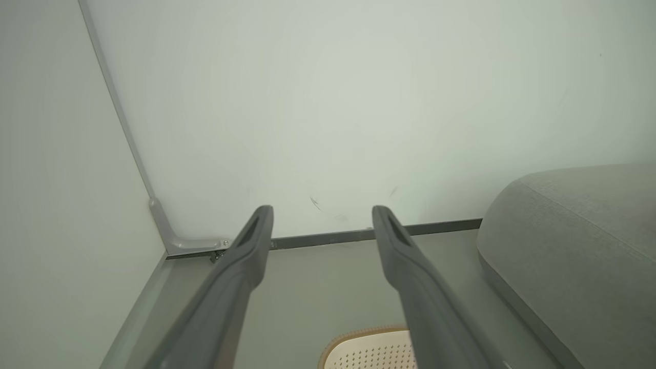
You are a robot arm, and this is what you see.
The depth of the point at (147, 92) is 66.7cm.
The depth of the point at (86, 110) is 55.6cm.
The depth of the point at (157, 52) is 63.0cm.
